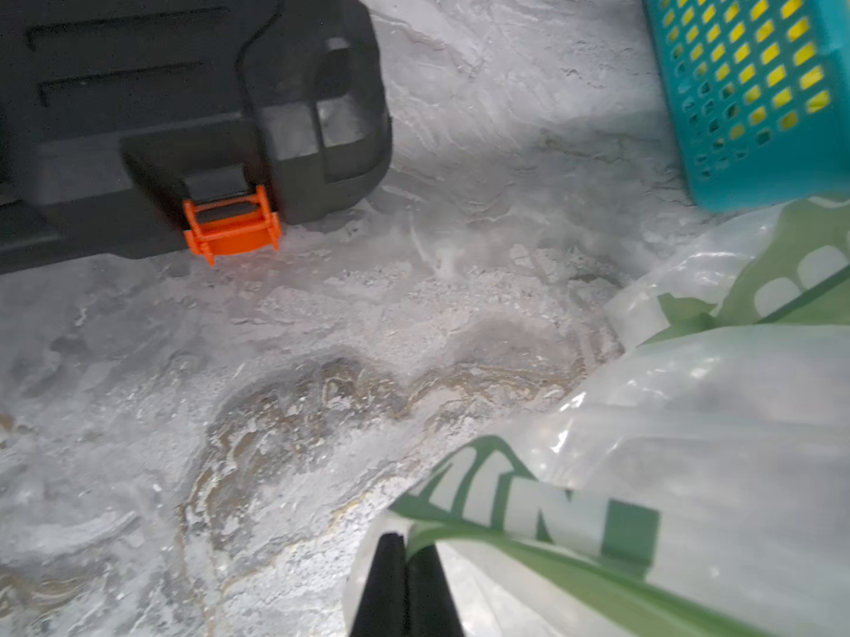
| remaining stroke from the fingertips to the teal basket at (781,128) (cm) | 14 |
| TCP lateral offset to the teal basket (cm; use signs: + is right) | +17 |
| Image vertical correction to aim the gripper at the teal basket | up |
